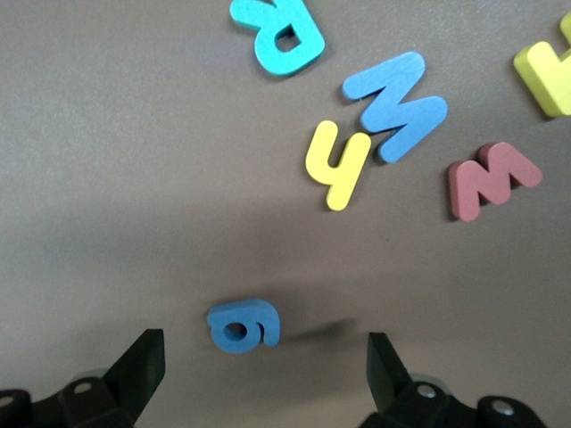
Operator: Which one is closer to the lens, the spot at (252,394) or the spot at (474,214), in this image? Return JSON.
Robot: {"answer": "spot at (474,214)"}
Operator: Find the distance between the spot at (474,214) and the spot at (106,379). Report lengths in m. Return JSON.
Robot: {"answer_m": 0.152}
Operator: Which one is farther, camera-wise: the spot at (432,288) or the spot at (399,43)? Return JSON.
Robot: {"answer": "spot at (432,288)"}
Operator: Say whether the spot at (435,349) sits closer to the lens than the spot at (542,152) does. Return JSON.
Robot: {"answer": false}
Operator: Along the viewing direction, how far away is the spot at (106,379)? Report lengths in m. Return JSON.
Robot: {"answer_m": 0.115}
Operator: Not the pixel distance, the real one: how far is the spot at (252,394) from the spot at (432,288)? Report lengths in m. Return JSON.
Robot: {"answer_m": 0.106}
